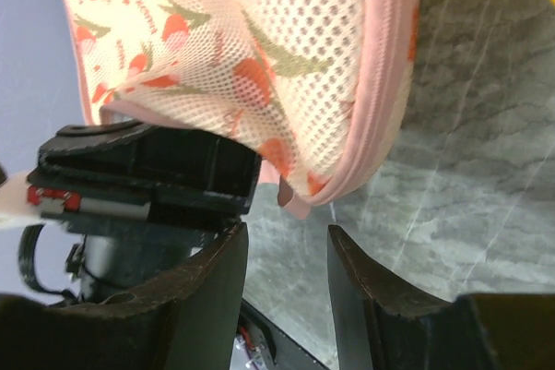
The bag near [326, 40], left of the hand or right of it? Right
